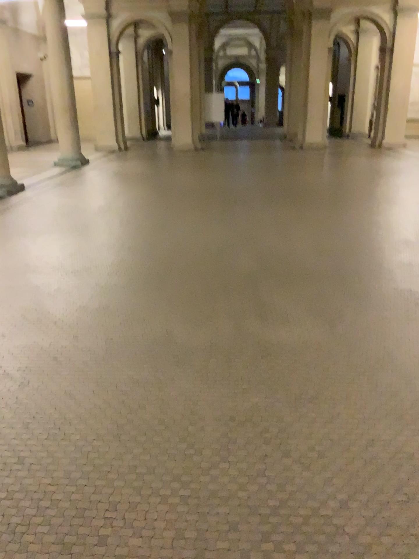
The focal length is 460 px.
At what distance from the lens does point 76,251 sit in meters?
4.84

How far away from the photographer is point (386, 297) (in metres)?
3.60

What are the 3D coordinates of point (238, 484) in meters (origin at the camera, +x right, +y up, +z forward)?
(0.12, -0.86, 1.88)

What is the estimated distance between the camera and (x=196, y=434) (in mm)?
2168

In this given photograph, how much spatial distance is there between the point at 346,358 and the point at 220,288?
134cm

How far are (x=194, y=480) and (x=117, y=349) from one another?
3.92ft

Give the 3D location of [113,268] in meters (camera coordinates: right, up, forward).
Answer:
(-0.89, 0.04, 4.33)

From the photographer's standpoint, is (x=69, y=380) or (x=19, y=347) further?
(x=19, y=347)

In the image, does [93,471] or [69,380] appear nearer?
[93,471]

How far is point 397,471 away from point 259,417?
25.6 inches

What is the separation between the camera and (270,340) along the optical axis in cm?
299

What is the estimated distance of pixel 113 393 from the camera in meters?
2.49

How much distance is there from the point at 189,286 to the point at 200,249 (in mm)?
1003

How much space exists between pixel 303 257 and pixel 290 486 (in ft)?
9.49

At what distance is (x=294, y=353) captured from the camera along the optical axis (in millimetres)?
2832

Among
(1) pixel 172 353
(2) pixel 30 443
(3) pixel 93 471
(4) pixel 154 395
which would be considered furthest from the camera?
(1) pixel 172 353

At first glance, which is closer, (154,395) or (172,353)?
(154,395)

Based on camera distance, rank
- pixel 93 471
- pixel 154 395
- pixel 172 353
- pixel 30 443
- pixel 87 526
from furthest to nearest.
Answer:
pixel 172 353
pixel 154 395
pixel 30 443
pixel 93 471
pixel 87 526

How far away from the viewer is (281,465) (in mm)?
1979

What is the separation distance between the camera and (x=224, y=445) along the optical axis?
6.88 ft

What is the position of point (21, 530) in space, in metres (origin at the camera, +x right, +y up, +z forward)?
(-0.68, -0.94, 1.70)

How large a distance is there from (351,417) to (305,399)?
244 millimetres

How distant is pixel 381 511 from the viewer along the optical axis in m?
1.75
